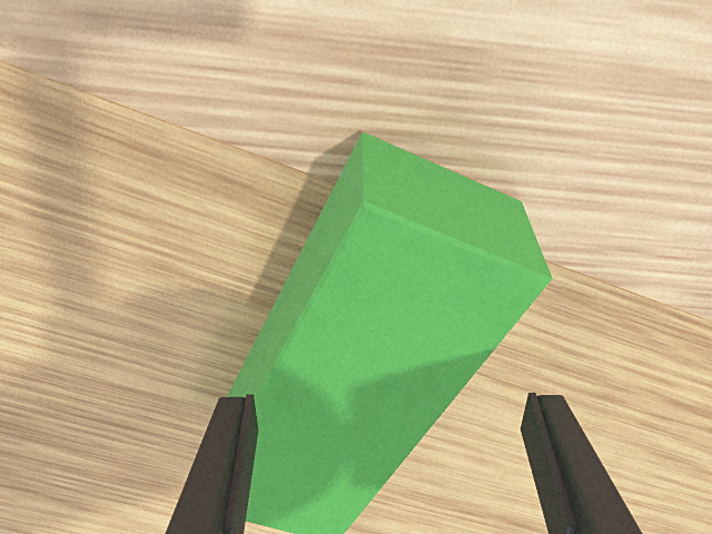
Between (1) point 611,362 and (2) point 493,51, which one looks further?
(1) point 611,362

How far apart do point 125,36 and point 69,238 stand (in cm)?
6.4

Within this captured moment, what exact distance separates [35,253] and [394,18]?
0.123m

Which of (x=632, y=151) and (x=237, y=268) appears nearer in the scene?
(x=632, y=151)

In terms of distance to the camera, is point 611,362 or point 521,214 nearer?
point 521,214

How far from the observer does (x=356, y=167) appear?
15.7 cm

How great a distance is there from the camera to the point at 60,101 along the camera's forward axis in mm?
163

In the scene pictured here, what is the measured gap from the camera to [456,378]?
16.8cm

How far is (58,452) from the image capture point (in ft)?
0.803

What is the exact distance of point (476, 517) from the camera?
10.61 inches

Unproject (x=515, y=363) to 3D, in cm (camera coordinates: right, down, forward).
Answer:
(5.4, 3.2, 21.7)

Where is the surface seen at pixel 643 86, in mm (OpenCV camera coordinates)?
(72, -45, 161)

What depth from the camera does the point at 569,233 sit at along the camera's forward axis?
187mm

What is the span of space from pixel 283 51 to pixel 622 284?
12.2 centimetres

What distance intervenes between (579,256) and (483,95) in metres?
0.060

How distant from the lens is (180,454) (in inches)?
9.66

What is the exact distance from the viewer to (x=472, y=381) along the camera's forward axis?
0.222m
